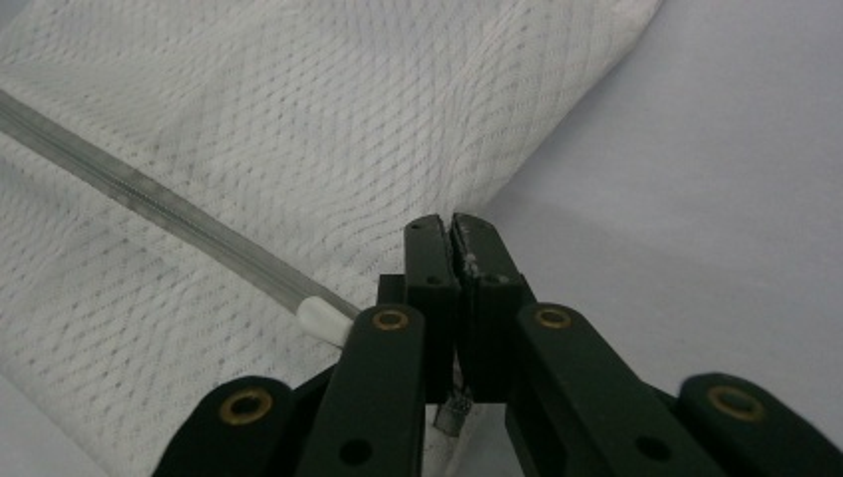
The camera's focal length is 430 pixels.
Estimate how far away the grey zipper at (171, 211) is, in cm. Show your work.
Actual span ≈ 1.2 cm
Edge pixels: (163, 227), (179, 200)
Span in the image = √((179 - 163)² + (227 - 200)²) = 31 px
Distance = focal length × actual span / span in the image = 430 × 1.2 / 31 = 16.6 cm
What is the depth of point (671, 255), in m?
0.118
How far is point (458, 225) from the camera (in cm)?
10.0
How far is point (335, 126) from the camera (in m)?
0.158
